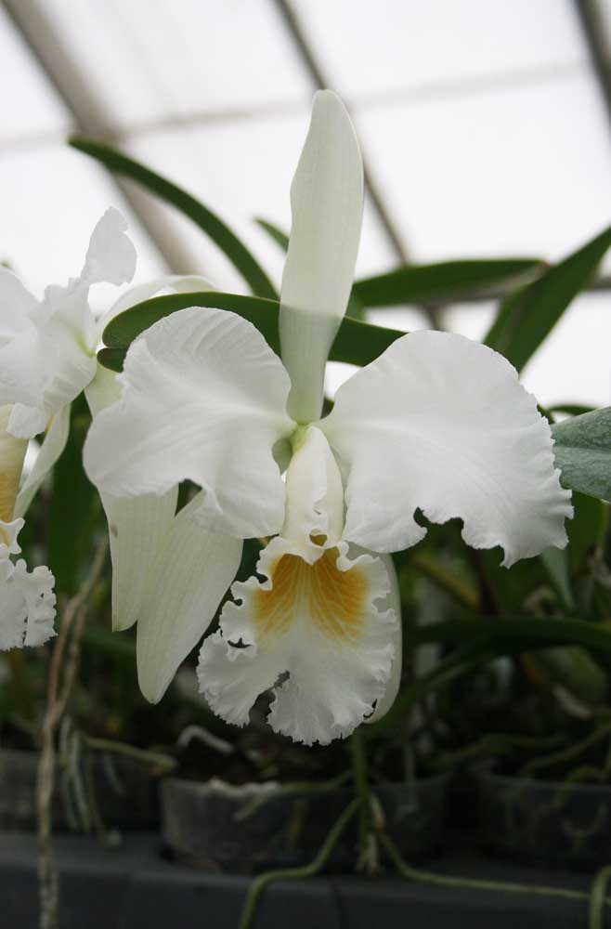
Compute the depth of the long narrow leaf at (251, 310) in camera coordinates.
a: 92 mm
b: 406 mm
c: 193 mm
d: 44 mm
Answer: b
Determine the distance from the surface at (522, 795) to the black plastic pot at (290, 822).
a: 62 mm
b: 204 mm
c: 92 mm
d: 137 mm
Answer: c
Which one is less deep in the scene, the white orchid flower at (331, 463) or the black plastic pot at (290, 822)?
a: the black plastic pot
b: the white orchid flower
Answer: b
